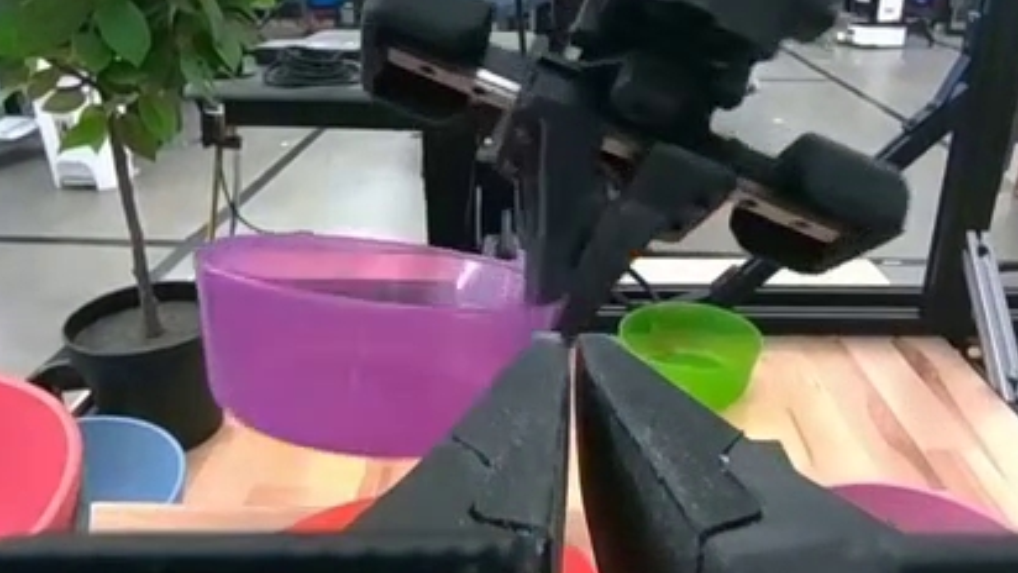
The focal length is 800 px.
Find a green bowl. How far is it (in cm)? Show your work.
Position in the image: (693, 339)
Edges: (643, 307), (750, 379)
Size in pixels = √((750 − 643)² + (379 − 307)²) = 129 px
Actual size ≈ 11.2 cm
Distance = focal length × actual size ÷ size in pixels = 800 × 11.2 ÷ 129 = 69.5 cm
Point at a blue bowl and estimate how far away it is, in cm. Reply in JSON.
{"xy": [132, 450], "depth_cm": 50.1}
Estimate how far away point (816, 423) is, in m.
0.624
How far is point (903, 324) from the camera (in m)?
0.752
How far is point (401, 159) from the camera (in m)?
3.913
